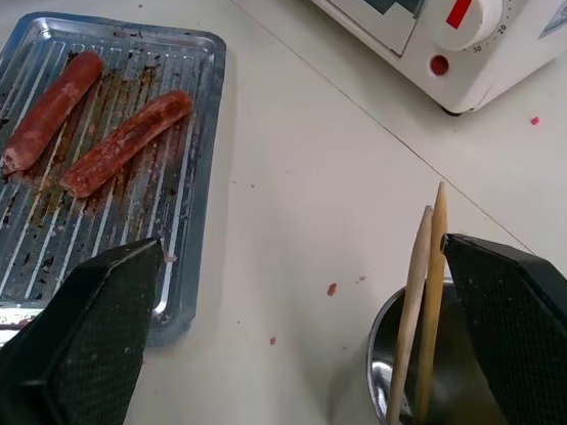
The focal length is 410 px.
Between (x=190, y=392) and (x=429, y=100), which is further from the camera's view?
(x=429, y=100)

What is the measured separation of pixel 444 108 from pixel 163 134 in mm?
215

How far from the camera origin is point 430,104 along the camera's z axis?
31.9 cm

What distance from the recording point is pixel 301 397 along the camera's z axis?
19.1 cm

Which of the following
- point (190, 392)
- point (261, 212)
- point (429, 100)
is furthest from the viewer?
point (429, 100)

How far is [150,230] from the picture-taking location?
0.731 feet

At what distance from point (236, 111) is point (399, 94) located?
133 millimetres

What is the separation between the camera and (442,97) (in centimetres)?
28.9

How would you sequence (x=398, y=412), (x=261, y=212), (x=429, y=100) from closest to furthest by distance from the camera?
1. (x=398, y=412)
2. (x=261, y=212)
3. (x=429, y=100)

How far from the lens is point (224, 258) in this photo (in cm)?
22.4

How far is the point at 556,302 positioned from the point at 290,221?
0.603 ft

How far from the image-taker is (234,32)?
342 millimetres

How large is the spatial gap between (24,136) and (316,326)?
0.192 meters

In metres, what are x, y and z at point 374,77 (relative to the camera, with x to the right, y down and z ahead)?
(0.075, -0.111, 0.330)

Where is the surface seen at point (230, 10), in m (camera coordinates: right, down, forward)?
(-0.047, -0.179, 0.358)

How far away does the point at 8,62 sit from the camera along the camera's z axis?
0.266m

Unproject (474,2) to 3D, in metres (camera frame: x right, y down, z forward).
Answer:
(0.109, -0.120, 0.228)

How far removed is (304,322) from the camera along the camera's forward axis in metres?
0.210

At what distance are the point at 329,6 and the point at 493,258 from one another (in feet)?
0.971

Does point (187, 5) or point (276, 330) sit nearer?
point (276, 330)

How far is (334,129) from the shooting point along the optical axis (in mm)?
292

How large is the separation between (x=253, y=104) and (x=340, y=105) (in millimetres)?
66

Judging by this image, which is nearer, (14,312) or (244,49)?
(14,312)
